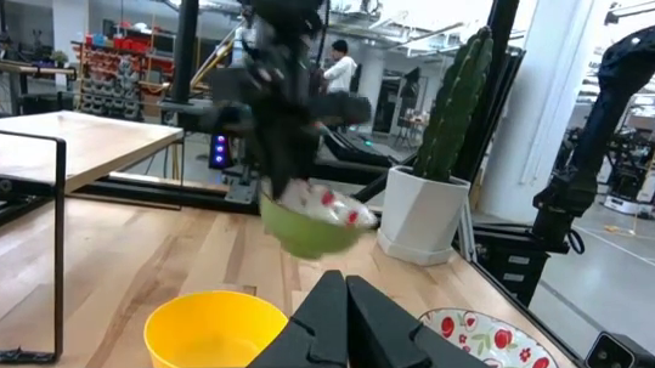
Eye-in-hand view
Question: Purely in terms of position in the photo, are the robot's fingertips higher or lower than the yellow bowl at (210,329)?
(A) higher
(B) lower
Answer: A

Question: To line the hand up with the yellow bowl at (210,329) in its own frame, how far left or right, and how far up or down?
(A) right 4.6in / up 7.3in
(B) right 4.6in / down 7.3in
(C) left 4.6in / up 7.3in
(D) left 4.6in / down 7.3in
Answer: D

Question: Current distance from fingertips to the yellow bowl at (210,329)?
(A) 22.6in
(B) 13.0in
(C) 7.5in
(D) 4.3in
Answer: B

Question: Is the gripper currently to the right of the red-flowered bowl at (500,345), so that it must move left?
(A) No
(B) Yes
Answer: A

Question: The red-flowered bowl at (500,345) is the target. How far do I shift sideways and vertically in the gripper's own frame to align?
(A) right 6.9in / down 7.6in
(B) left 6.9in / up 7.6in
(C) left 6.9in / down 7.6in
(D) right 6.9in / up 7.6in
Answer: A

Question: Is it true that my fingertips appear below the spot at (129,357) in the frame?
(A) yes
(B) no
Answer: B

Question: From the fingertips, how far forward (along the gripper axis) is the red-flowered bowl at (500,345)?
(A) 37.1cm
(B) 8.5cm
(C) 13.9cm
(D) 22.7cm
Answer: D

